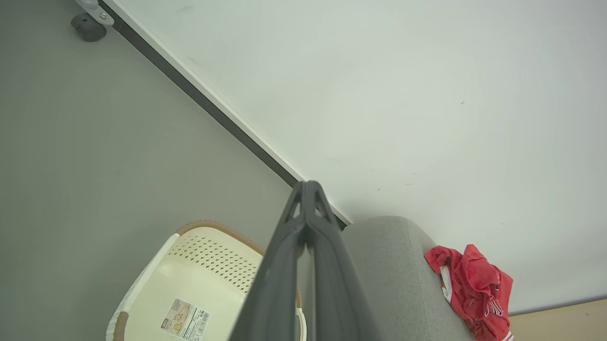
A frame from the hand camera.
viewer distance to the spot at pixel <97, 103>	19 inches
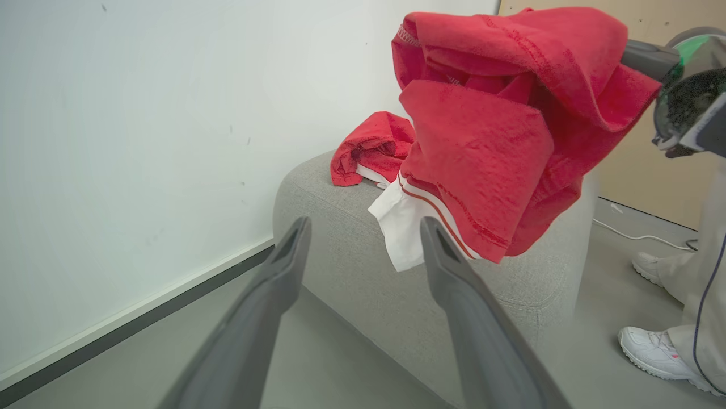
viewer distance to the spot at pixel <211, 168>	23 inches
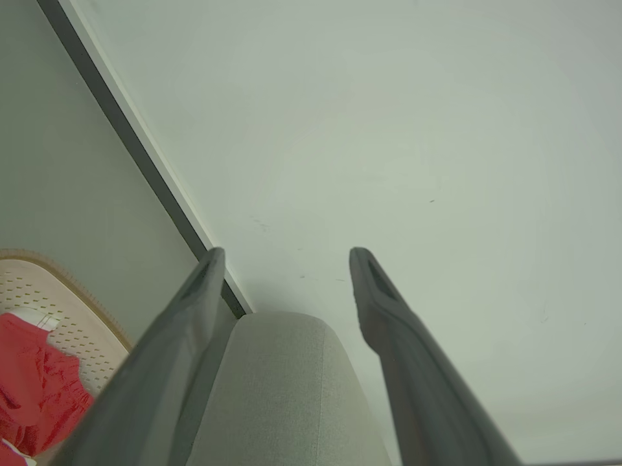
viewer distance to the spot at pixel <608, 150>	24 inches
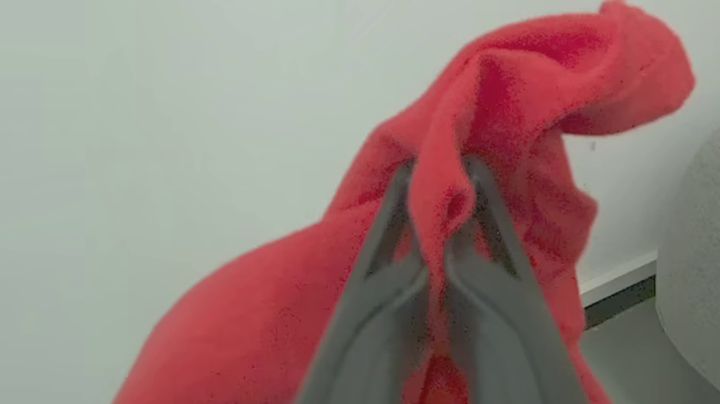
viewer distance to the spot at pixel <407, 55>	21 inches
